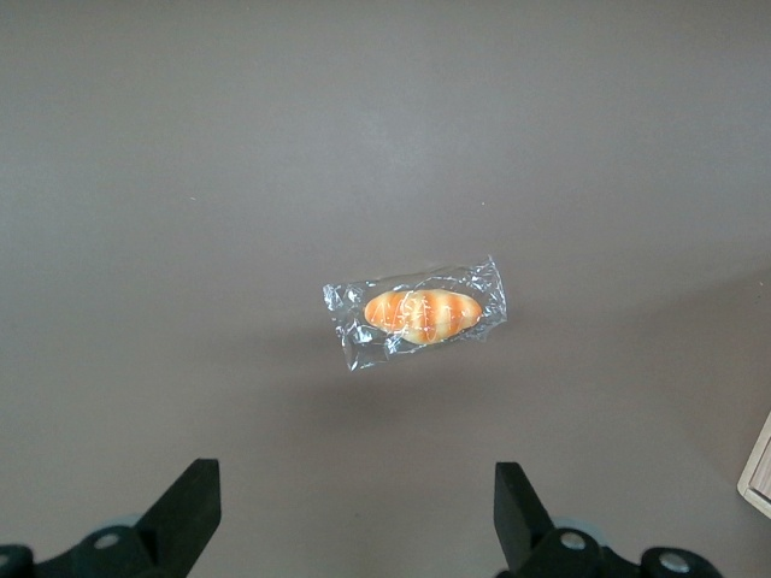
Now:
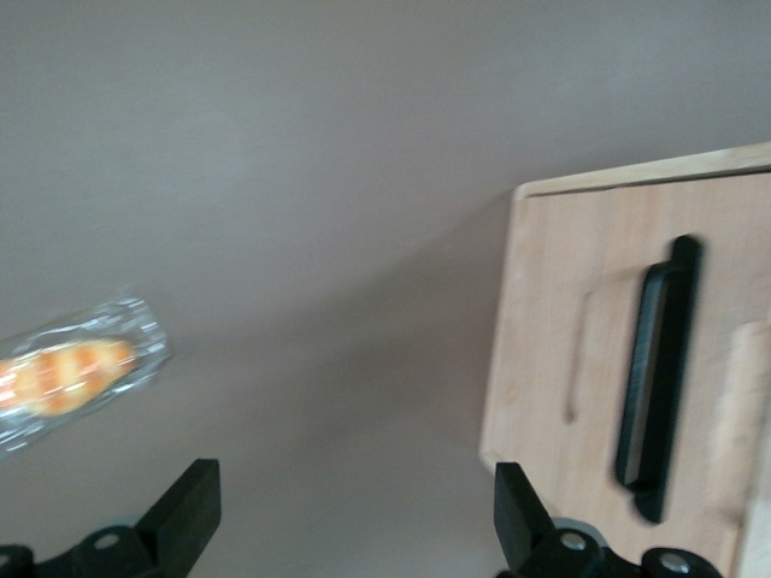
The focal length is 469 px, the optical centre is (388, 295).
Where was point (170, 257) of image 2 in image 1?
[529, 240]
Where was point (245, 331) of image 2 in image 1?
[566, 316]
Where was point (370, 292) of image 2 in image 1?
[680, 308]
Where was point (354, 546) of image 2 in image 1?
[597, 532]
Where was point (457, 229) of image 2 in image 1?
out of view
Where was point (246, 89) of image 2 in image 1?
[628, 115]
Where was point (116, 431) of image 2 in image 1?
[448, 370]
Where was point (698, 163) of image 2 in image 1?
out of view
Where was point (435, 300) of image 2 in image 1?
[737, 331]
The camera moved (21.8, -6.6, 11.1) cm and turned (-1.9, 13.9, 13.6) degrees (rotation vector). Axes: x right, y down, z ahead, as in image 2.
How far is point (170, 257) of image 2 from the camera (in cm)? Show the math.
Match in image 1: (529, 240)
Lens distortion: small
Without the rotation = (529, 240) rotated by (1.9, -13.9, -13.6) degrees = (395, 209)
Shift in x = 395 - 170 = 225 px
Pixels from centre = 395 - 388 = 7 px
Depth = (focal length * move right - pixels from centre * move ahead) / shift = (469 * 21.8 - 7 * 11.1) / 225 = (10224.2 - 77.7) / 225 = 10146.5 / 225 = 45.1 cm
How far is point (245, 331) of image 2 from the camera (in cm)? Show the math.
Match in image 1: (566, 316)
Lens distortion: small
Without the rotation = (566, 316) rotated by (1.9, -13.9, -13.6) degrees = (444, 273)
Shift in x = 444 - 245 = 199 px
Pixels from centre = 444 - 388 = 56 px
Depth = (focal length * move right - pixels from centre * move ahead) / shift = (469 * 21.8 - 56 * 11.1) / 199 = (10224.2 - 621.6) / 199 = 9602.6 / 199 = 48.3 cm
